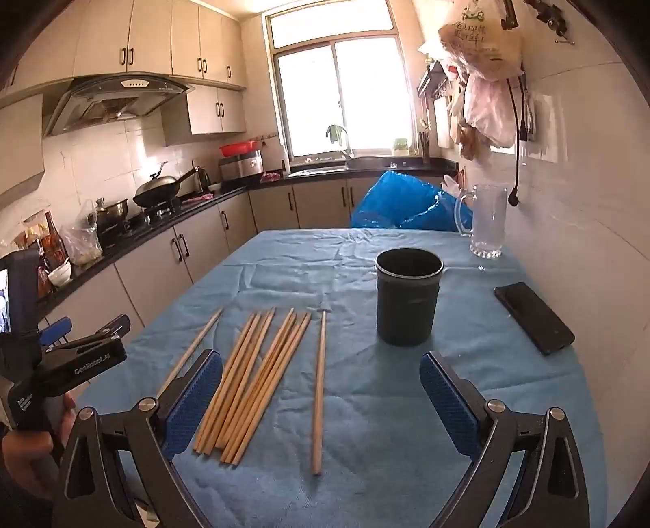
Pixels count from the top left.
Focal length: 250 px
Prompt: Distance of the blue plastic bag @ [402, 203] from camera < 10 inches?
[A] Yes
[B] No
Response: B

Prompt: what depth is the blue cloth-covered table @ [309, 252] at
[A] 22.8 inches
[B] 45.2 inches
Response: A

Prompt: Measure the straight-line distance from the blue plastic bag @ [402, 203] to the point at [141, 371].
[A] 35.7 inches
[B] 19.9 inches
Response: A

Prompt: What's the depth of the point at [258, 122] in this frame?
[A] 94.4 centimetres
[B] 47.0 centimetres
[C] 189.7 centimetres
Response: C

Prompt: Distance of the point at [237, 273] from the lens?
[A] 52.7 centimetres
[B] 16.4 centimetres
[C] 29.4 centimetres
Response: A

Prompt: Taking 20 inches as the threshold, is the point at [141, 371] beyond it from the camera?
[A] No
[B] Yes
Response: A

